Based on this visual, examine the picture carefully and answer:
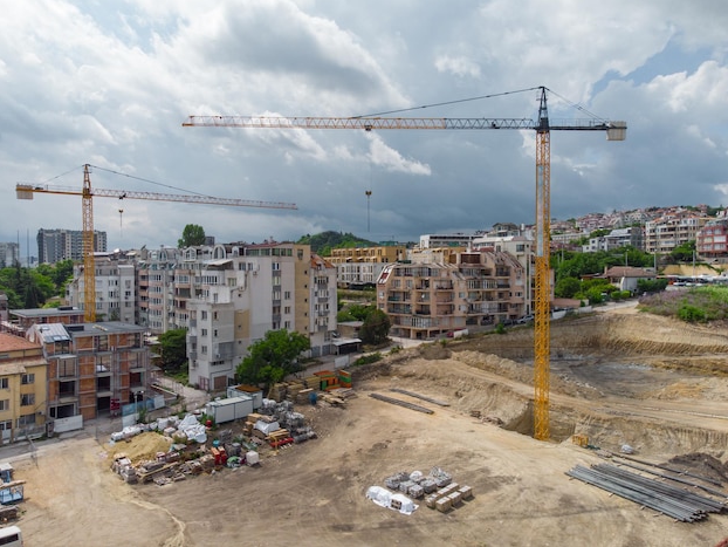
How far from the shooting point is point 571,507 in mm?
26621

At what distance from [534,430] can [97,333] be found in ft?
127

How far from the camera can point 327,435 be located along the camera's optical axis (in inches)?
1517

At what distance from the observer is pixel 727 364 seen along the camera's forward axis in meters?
62.6

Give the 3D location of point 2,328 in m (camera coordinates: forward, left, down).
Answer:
(53.31, 39.16, 5.99)

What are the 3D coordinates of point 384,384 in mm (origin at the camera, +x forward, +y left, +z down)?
(53416, -2217, 12102)

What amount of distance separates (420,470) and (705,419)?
26048 millimetres

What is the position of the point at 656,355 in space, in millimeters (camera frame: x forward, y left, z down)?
(71453, -42423, 11935)

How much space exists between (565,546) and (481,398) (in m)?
24.8

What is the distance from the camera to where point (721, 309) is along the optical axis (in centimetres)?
7820

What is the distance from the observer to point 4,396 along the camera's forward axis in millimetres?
36347

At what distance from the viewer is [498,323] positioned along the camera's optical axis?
7888 centimetres

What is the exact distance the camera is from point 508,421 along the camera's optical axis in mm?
43668

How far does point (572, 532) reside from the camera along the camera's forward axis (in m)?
24.5

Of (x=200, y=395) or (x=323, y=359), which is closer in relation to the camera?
(x=200, y=395)

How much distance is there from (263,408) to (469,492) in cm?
2060

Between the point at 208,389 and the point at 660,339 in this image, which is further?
the point at 660,339

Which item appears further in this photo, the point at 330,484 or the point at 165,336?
the point at 165,336

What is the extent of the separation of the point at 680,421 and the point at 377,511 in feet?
93.3

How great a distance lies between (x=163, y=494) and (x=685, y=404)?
44623 millimetres

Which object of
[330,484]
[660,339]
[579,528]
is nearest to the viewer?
[579,528]

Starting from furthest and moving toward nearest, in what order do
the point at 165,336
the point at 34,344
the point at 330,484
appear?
1. the point at 165,336
2. the point at 34,344
3. the point at 330,484

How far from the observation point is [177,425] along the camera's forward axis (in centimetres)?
3838
